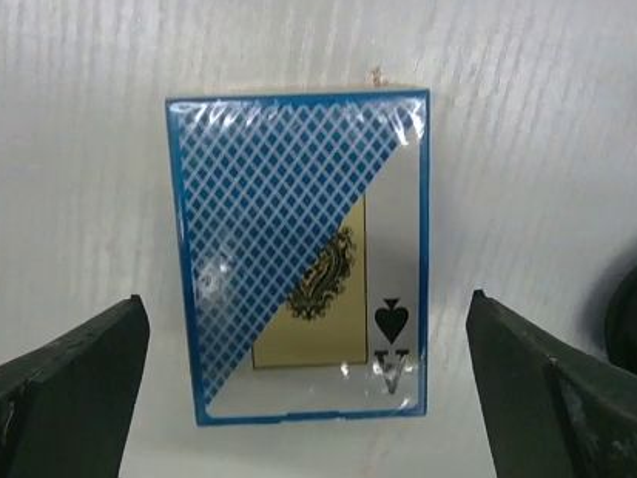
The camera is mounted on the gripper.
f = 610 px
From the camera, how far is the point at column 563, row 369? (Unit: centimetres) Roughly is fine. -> approximately 9 cm
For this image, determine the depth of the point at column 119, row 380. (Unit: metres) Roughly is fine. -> approximately 0.13 m
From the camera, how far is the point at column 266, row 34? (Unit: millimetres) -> approximately 161 mm
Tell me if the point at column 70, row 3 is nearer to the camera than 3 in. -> nope
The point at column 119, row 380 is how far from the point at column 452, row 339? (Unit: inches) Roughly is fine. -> approximately 4 in
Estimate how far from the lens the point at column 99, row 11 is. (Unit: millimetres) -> approximately 158 mm
